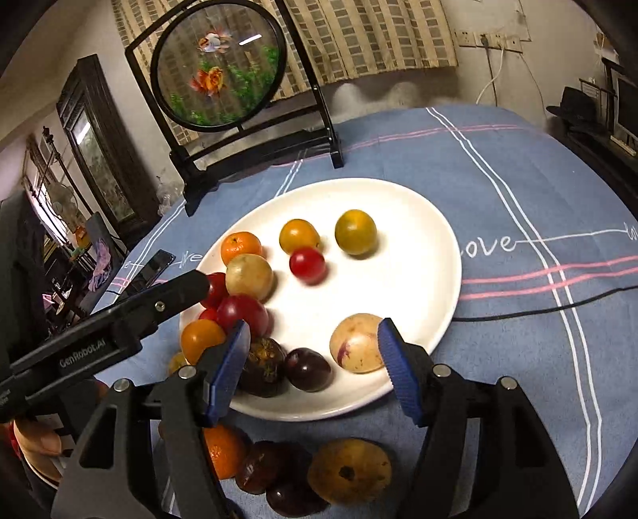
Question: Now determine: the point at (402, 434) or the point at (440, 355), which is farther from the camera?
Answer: point at (440, 355)

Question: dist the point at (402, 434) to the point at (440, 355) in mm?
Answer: 57

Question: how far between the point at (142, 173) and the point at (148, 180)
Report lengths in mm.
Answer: 74

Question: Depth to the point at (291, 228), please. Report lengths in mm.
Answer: 229

